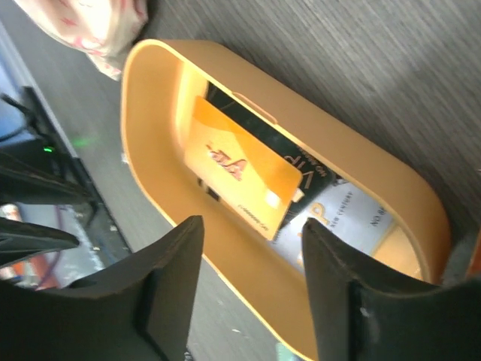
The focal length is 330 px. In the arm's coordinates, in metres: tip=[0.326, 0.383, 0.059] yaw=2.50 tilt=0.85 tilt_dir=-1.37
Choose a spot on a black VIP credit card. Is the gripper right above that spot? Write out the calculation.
Black VIP credit card: pixel (319, 176)
Going straight down, the gripper lands at: (292, 201)
Offset right in the picture ~ 0.015 m
Offset up in the picture ~ 0.017 m
Picture right, in the arm's axes = (cos(yaw), sin(yaw)) = (cos(2.50), sin(2.50)) = (-0.801, 0.598)
Picture up, in the arm's axes = (-sin(yaw), cos(yaw)) = (-0.598, -0.801)
Move = offset right * picture right + offset up * picture up = 0.015 * (-0.801, 0.598) + 0.017 * (-0.598, -0.801) = (-0.022, -0.005) m
Target = tip + move = (0.326, 0.383) + (-0.022, -0.005) = (0.304, 0.378) m
Distance to move = sqrt((-0.022)**2 + (-0.005)**2) = 0.023 m
Lined up (within 0.02 m)? 0.023 >= 0.02, so no
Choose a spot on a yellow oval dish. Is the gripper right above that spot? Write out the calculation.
Yellow oval dish: pixel (170, 69)
Going straight down, the gripper lands at: (292, 201)
Offset right in the picture ~ -0.085 m
Offset up in the picture ~ 0.067 m
Picture right, in the arm's axes = (cos(yaw), sin(yaw)) = (cos(2.50), sin(2.50)) = (-0.801, 0.598)
Picture up, in the arm's axes = (-sin(yaw), cos(yaw)) = (-0.598, -0.801)
Move = offset right * picture right + offset up * picture up = -0.085 * (-0.801, 0.598) + 0.067 * (-0.598, -0.801) = (0.028, -0.104) m
Target = tip + move = (0.326, 0.383) + (0.028, -0.104) = (0.354, 0.279) m
Distance to move = sqrt(0.028**2 + (-0.104)**2) = 0.108 m
Lined up (within 0.02 m)? 0.108 >= 0.02, so no
